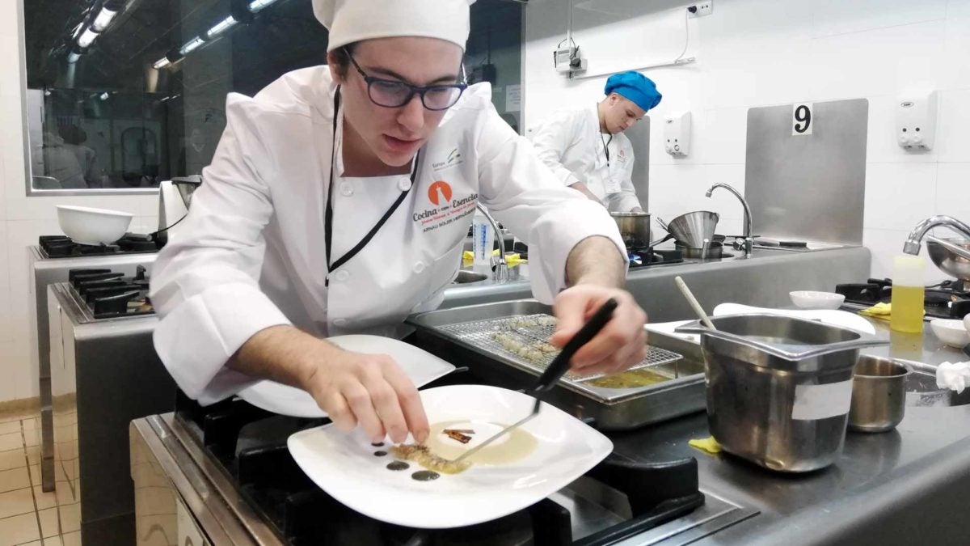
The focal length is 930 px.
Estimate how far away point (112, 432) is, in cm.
150.5
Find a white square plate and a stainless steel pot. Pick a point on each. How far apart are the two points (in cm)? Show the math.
White square plate: pixel (466, 487), depth: about 84.7 cm
Stainless steel pot: pixel (780, 387), depth: about 88.6 cm
Difference across the image: about 31.1 cm
Depth difference = 88.6 - 84.7 = 3.9 cm
Straight-line distance = sqrt(difference across the image^2 + depth difference^2) = sqrt(31.1^2 + 3.9^2) = 31.3 cm
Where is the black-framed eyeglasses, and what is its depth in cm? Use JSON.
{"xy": [408, 91], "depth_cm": 111.0}
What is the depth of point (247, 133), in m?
1.22
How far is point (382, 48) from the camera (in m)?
1.11
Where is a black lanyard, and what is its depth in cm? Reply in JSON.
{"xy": [330, 199], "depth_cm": 127.6}
